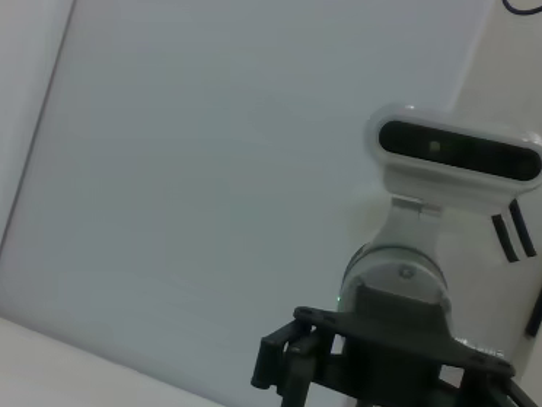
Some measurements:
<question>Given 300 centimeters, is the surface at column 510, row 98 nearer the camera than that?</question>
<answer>yes</answer>
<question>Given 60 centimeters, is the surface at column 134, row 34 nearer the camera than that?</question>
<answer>no</answer>
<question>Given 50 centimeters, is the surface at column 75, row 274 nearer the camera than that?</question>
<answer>no</answer>
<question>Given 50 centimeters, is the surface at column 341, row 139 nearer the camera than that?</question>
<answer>no</answer>
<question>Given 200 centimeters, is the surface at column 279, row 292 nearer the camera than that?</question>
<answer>yes</answer>
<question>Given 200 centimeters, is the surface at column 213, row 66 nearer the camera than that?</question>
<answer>yes</answer>
